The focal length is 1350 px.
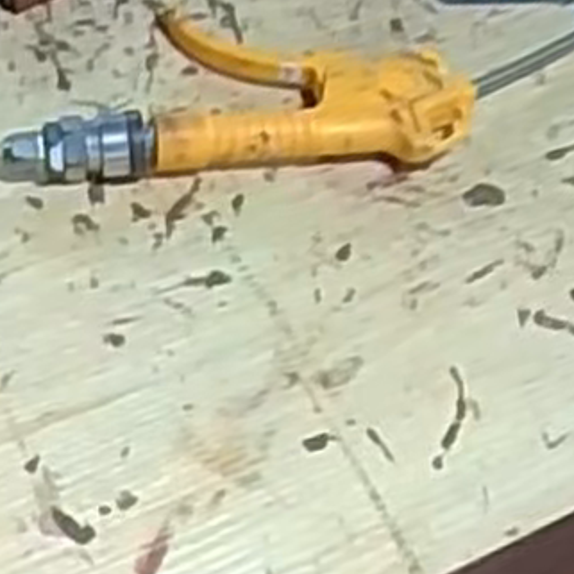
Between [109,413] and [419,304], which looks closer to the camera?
[109,413]

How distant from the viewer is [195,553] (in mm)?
401

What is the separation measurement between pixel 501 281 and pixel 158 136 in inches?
5.13

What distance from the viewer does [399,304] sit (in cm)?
46.9

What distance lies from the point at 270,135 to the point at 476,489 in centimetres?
14.6

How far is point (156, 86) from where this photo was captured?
1.698ft

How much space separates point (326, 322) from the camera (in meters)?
0.461

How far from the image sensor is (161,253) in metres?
0.465

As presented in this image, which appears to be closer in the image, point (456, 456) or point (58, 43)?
point (456, 456)

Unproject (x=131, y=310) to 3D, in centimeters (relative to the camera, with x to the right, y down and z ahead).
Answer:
(-5.2, 0.8, 45.3)

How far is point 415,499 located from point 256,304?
3.35 inches

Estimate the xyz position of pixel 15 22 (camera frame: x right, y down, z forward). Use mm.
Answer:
(-108, -106, 529)

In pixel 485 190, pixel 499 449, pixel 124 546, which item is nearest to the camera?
pixel 124 546

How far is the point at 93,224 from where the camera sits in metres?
0.472

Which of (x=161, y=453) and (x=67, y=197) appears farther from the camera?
(x=67, y=197)

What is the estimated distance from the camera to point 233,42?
0.534 meters

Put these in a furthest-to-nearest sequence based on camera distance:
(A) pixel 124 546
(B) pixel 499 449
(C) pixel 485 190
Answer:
1. (C) pixel 485 190
2. (B) pixel 499 449
3. (A) pixel 124 546

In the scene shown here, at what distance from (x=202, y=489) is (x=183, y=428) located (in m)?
0.022

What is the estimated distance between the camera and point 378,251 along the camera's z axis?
483 millimetres

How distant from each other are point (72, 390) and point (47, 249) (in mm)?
59

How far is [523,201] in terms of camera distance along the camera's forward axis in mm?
507

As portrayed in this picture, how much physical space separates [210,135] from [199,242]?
0.130 ft

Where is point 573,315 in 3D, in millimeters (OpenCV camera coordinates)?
(98, 10, 476)
